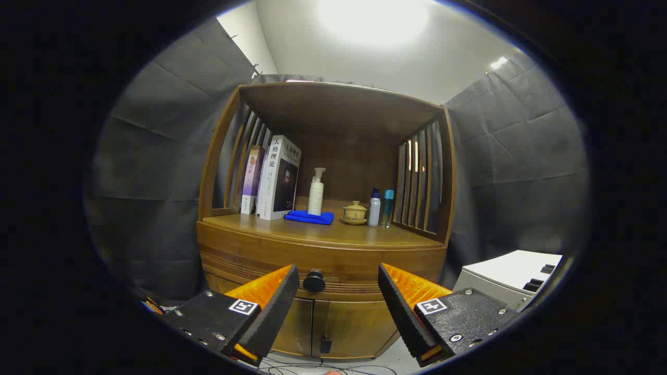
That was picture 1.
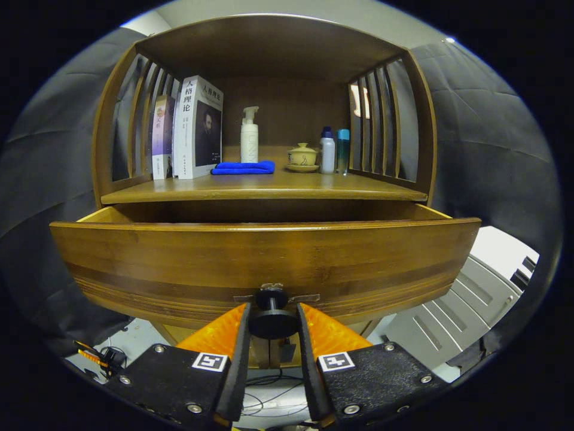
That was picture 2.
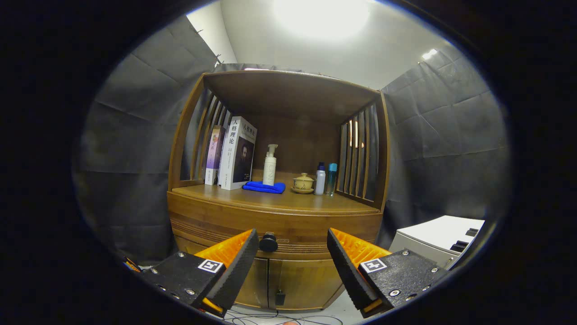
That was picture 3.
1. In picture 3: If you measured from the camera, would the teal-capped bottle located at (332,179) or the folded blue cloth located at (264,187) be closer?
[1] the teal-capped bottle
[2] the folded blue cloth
[2] the folded blue cloth
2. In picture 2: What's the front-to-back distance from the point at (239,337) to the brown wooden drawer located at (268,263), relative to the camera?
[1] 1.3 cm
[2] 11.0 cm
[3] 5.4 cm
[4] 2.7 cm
[3] 5.4 cm
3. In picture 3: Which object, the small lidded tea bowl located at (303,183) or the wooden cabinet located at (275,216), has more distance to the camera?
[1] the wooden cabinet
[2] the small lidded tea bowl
[2] the small lidded tea bowl
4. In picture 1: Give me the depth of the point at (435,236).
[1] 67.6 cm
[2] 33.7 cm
[2] 33.7 cm
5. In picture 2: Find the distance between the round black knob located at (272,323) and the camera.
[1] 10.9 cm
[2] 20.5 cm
[1] 10.9 cm
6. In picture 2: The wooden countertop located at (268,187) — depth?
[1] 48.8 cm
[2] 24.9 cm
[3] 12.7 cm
[2] 24.9 cm
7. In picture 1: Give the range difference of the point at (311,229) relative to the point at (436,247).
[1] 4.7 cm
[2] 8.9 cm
[2] 8.9 cm
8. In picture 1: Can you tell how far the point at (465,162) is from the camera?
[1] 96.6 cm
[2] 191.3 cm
[1] 96.6 cm
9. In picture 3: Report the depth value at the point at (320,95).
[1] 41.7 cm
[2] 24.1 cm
[1] 41.7 cm
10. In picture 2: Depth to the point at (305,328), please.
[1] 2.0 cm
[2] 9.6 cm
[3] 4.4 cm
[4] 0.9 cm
[2] 9.6 cm
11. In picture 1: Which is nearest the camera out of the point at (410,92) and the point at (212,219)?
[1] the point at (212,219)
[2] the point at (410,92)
[1] the point at (212,219)
